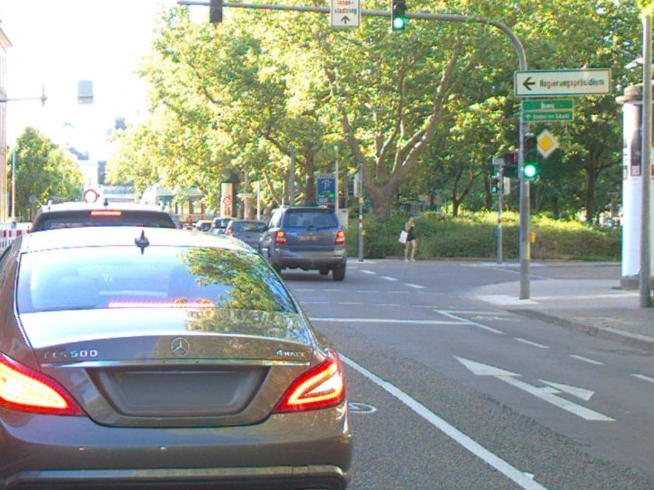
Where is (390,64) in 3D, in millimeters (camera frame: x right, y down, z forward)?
(2180, -6011, 47114)

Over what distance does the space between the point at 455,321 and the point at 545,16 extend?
29.3 m

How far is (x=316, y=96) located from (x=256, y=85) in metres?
13.0

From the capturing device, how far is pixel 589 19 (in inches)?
1855

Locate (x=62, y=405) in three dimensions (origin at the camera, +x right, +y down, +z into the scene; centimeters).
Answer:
(-111, 65, 558)

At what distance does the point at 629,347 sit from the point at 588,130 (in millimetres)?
39004

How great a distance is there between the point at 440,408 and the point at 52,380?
19.9ft

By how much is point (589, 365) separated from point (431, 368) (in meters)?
2.04

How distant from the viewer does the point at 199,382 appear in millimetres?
5749

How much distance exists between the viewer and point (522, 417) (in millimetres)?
10892

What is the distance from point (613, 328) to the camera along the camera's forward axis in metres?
19.9

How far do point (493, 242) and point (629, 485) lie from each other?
136ft

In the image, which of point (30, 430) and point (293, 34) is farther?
point (293, 34)

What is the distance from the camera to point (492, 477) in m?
8.22

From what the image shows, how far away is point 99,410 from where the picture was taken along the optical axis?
5.58 m

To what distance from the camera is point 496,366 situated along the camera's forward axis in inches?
580

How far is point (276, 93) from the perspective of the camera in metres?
65.8

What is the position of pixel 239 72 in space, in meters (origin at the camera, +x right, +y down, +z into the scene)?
(-4.30, -8.06, 65.46)

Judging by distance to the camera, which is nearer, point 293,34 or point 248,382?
point 248,382

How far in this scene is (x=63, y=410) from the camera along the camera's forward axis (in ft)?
18.3
